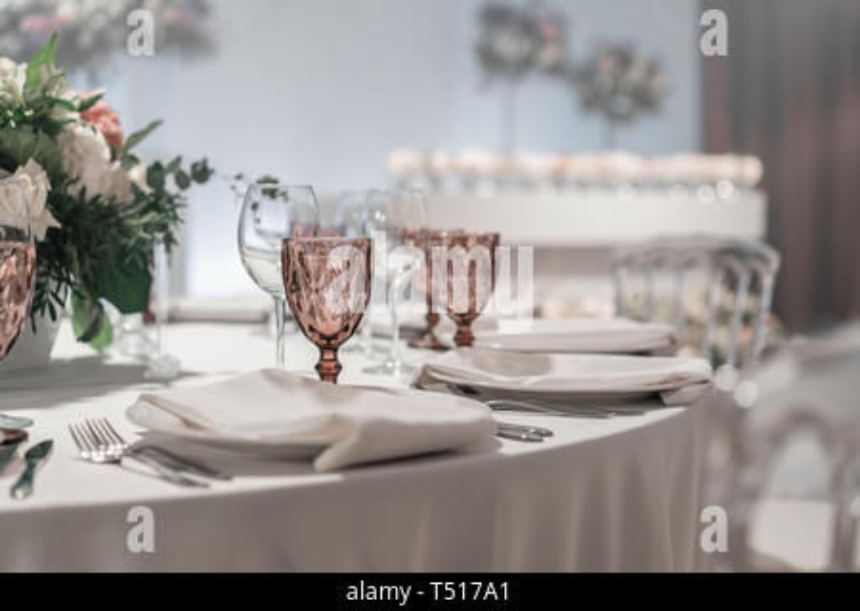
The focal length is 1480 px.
Between the folded white napkin at 327,415 and the clear wine glass at 396,254, the more distant from the lens is the clear wine glass.
In the real scene, the rose colored goblet at 327,291 and the folded white napkin at 327,415 are separated by 0.2 metres, point to point.
The distance from the camera to the white dinner plate at 568,375 is 1.5 metres.
Comparing how far pixel 438,371 and pixel 383,472 are from the camera, the nearer is pixel 383,472.
From where the picture was taken, the rose colored goblet at 327,291 is about 1.3 metres away.
The distance from the camera to pixel 245,394 is 1.3 metres.
